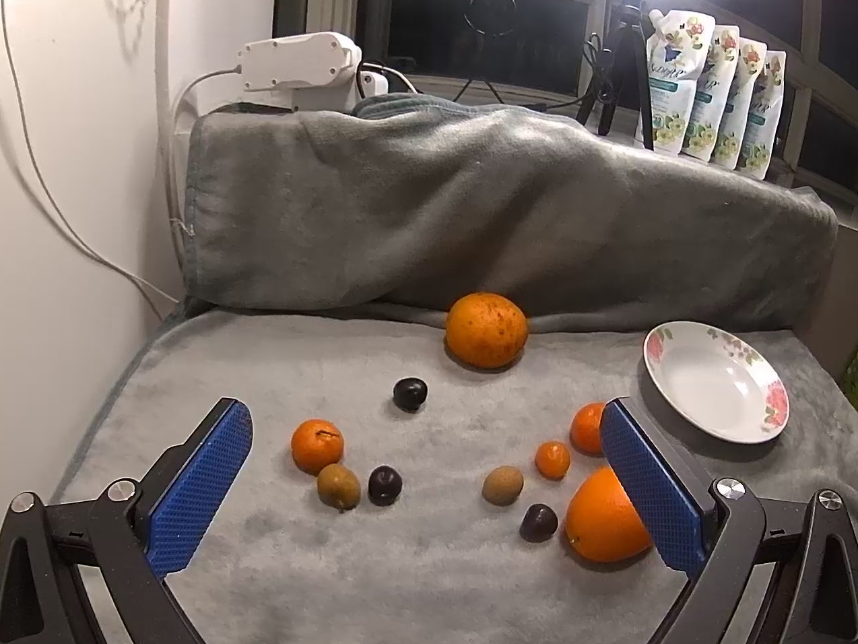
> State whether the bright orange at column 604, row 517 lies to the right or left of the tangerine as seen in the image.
Right
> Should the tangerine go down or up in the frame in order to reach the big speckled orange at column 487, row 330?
Up
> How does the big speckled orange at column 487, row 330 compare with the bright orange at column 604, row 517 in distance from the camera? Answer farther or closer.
Farther
